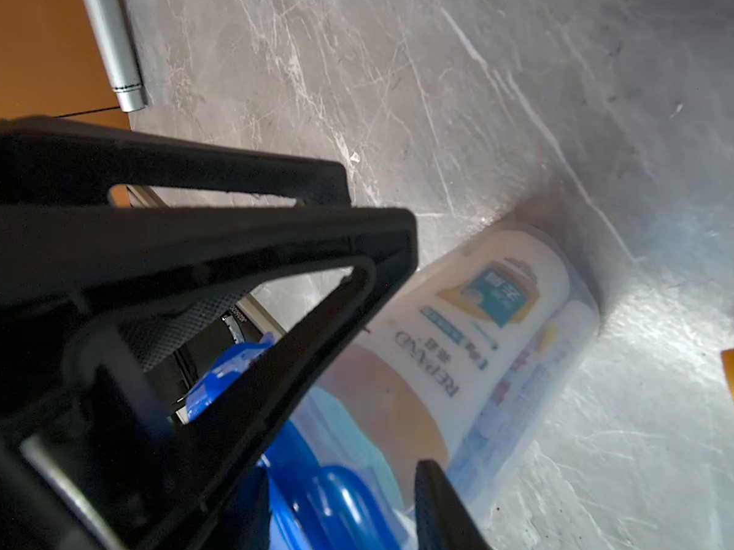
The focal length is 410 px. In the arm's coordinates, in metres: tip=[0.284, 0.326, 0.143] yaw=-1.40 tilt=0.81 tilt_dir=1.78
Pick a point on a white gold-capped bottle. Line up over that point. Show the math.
White gold-capped bottle: pixel (469, 324)
Going straight down, the gripper lands at: (363, 467)
Error right in the picture: about -0.008 m, ignoring height (the point only appears right of the landing spot because of the viewpoint)
Error up in the picture: about 0.005 m
Picture right, in the arm's axes = (cos(yaw), sin(yaw)) = (cos(-1.40), sin(-1.40)) = (0.170, -0.985)
Picture up, in the arm's axes = (-sin(yaw), cos(yaw)) = (0.985, 0.170)
Move = error right * picture right + error up * picture up = -0.008 * (0.170, -0.985) + 0.005 * (0.985, 0.170) = (0.004, 0.009) m
Goal = tip + move = (0.284, 0.326) + (0.004, 0.009) = (0.288, 0.335) m
Distance to move = sqrt(0.004^2 + 0.009^2) = 0.010 m
Lined up before the move (within 0.02 m)? 0.010 < 0.02, so yes
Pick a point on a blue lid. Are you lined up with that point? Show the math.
Blue lid: pixel (328, 514)
Going straight down, the gripper lands at: (363, 467)
Error right in the picture: about 0.001 m
Error up in the picture: about -0.001 m
Picture right, in the arm's axes = (cos(yaw), sin(yaw)) = (cos(-1.40), sin(-1.40)) = (0.170, -0.985)
Picture up, in the arm's axes = (-sin(yaw), cos(yaw)) = (0.985, 0.170)
Move = error right * picture right + error up * picture up = 0.001 * (0.170, -0.985) + (-0.001) * (0.985, 0.170) = (-0.001, -0.001) m
Goal = tip + move = (0.284, 0.326) + (-0.001, -0.001) = (0.283, 0.325) m
Distance to move = sqrt((-0.001)^2 + (-0.001)^2) = 0.001 m
Lined up (within 0.02 m)? 0.001 < 0.02, so yes
